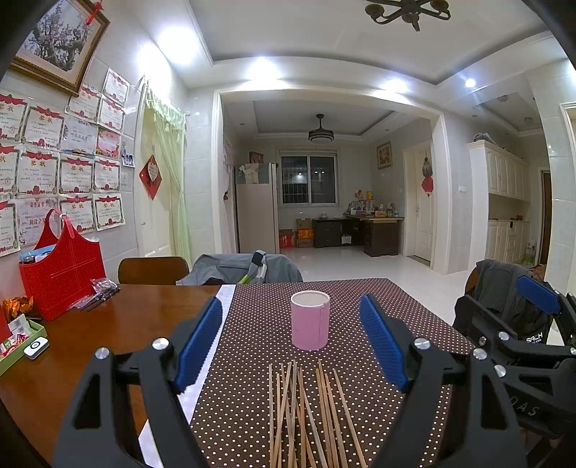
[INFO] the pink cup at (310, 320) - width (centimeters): 7.7
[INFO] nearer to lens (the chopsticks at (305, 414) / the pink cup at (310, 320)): chopsticks
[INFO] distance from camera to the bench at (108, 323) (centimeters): 45.3
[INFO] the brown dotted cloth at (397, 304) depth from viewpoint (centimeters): 59.2
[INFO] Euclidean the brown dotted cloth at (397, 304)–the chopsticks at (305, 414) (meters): 0.458
